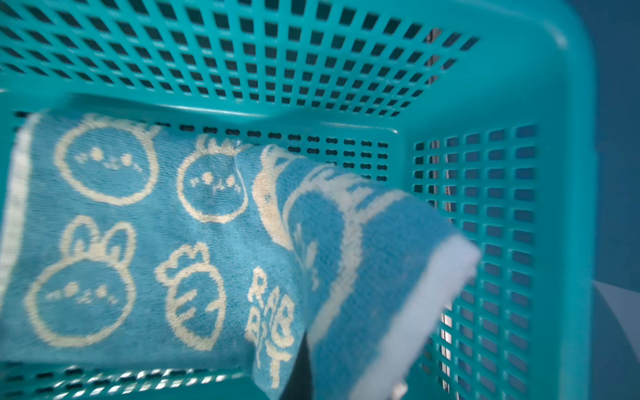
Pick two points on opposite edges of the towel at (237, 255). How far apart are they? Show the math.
Actual span: about 13.8 cm
Edges: (221, 368), (254, 146)
Span in pixels = sqrt((254 - 221)^2 + (368 - 146)^2) = 224 px
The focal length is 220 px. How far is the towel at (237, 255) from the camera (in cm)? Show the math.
Distance = focal length * actual span / span in pixels = 220 * 13.8 / 224 = 13.6 cm
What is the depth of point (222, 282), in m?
0.139
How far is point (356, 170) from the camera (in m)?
0.181
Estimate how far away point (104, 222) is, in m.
0.125
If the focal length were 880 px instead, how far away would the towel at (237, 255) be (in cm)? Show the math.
Distance = focal length * actual span / span in pixels = 880 * 13.8 / 224 = 54.2 cm
